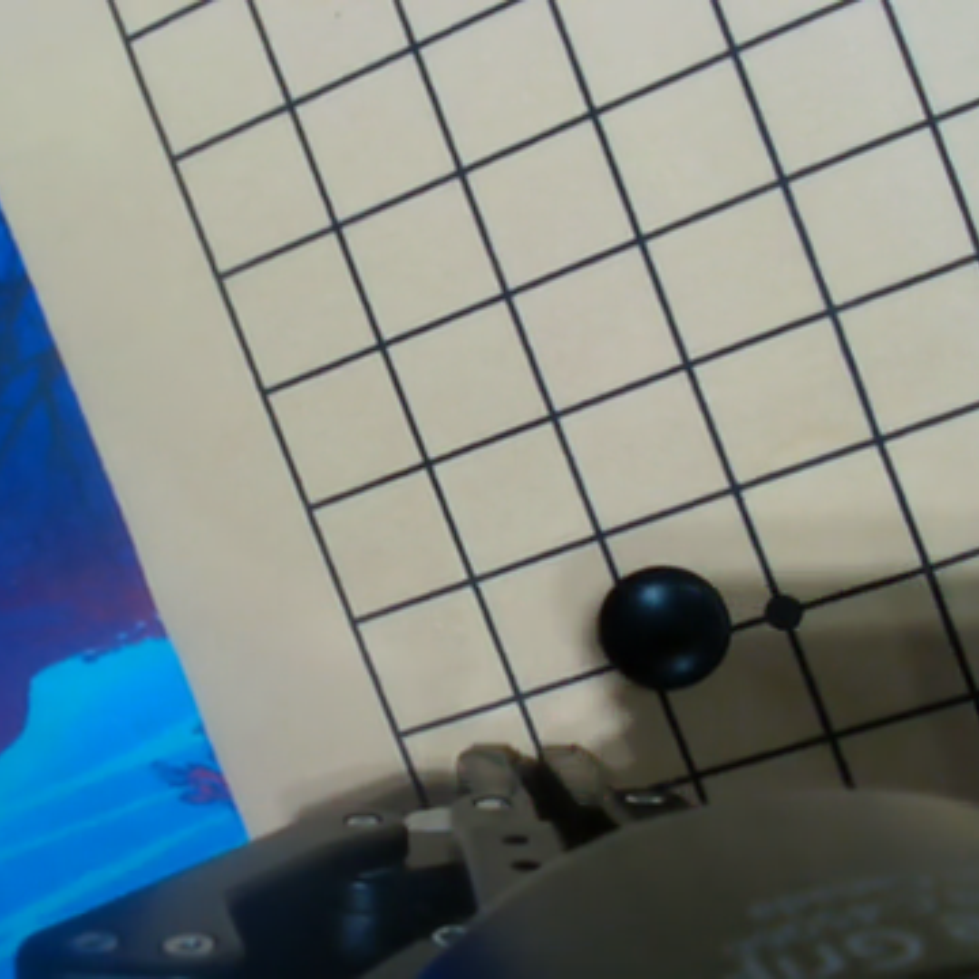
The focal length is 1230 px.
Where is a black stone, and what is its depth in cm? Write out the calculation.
Position in the image: (664, 626)
Endpoints: (599, 629), (730, 629)
Apparent size = 730 - 599 = 131 px
Actual size: about 2.2 cm
Distance from the camera = focal length * actual size / apparent size = 1230 * 2.2 / 131 = 20.7 cm
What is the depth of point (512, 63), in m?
0.21
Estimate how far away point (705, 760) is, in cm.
21.7
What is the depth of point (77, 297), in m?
0.23
